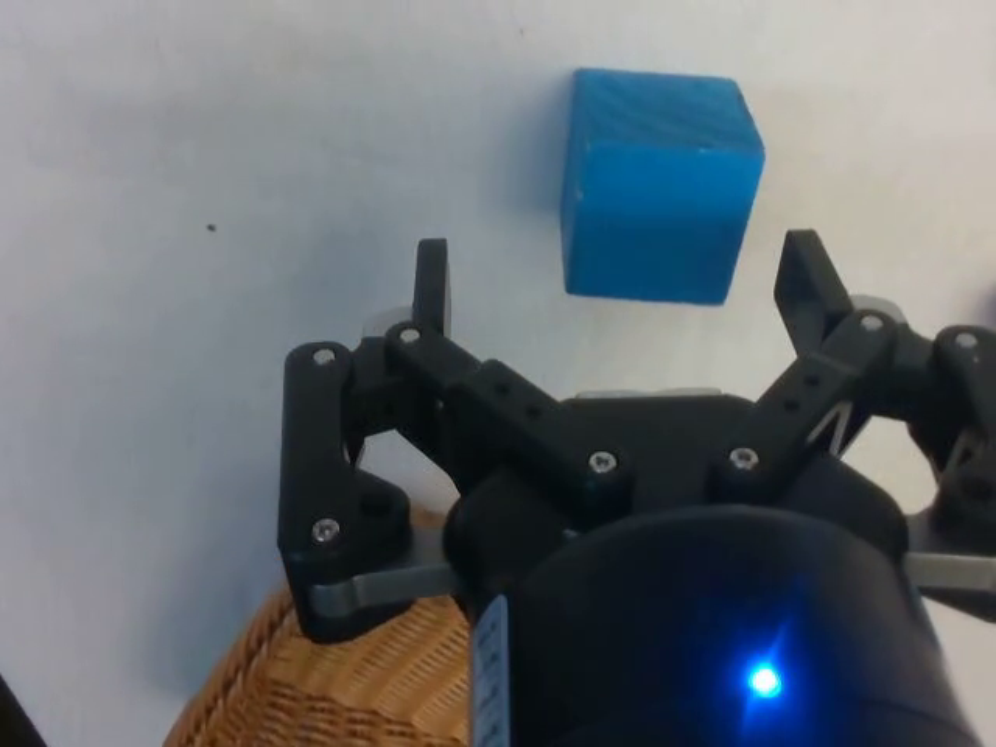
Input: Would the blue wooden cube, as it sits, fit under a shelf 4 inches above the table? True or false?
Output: true
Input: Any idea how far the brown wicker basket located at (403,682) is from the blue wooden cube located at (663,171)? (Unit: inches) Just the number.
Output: 12.3
